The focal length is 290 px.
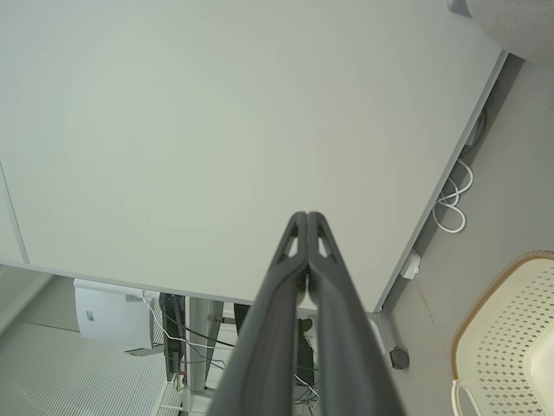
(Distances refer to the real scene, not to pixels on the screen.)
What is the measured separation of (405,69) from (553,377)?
2.115 ft

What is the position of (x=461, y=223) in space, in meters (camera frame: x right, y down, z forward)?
(0.498, 0.042, 0.710)

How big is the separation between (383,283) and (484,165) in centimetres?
48.2

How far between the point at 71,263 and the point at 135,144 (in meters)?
0.49

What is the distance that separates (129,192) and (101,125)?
0.590 ft

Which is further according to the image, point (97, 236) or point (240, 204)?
point (97, 236)

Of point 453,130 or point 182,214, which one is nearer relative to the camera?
point 453,130

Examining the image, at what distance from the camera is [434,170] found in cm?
70.6

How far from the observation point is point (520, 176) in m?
0.55

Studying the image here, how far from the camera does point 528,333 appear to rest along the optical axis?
1.404 feet

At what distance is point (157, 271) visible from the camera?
0.94 metres

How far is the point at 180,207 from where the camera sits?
2.668ft

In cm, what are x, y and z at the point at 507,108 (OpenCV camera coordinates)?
(55.7, -24.1, 61.0)

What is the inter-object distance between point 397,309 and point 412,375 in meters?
0.22

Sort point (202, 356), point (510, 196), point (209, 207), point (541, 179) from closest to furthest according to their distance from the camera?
point (541, 179)
point (510, 196)
point (209, 207)
point (202, 356)

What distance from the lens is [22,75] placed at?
25.61 inches

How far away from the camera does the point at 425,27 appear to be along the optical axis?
1.803 feet

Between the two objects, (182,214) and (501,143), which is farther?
(182,214)

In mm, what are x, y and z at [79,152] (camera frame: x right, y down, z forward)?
(-485, -137, 741)

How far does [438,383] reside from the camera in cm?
68.7

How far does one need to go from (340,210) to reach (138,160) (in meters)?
0.54

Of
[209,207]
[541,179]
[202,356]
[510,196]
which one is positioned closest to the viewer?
[541,179]

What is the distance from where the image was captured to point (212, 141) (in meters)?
0.71
